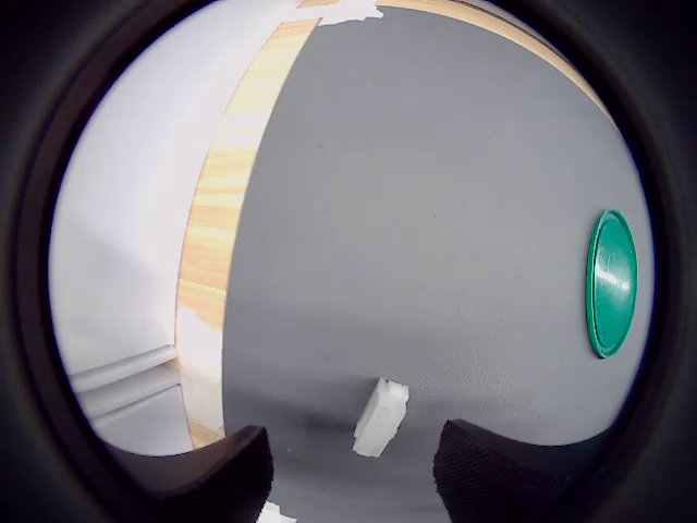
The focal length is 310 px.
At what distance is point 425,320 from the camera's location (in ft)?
0.367

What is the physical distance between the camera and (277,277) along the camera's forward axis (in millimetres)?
120

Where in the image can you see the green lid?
[610, 282]

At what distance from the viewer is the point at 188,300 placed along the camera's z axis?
12.5 cm

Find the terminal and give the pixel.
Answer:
(380,415)

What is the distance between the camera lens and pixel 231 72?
114 millimetres

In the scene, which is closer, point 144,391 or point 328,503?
point 144,391

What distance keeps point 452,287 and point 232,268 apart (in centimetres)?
8.9

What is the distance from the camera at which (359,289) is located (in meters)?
0.115

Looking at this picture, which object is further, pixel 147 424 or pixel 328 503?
pixel 328 503

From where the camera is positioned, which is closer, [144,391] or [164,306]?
[144,391]

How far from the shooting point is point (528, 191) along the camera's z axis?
10.8 cm

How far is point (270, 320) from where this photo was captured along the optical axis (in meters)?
0.119

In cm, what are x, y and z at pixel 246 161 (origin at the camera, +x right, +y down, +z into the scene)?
(-4.7, -4.9, 12.4)

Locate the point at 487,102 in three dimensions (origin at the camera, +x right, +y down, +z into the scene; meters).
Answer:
(0.067, -0.083, 0.111)

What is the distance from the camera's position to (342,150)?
11.9cm

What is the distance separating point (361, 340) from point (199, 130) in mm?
122

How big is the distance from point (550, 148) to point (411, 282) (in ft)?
0.344

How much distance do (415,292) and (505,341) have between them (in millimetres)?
45
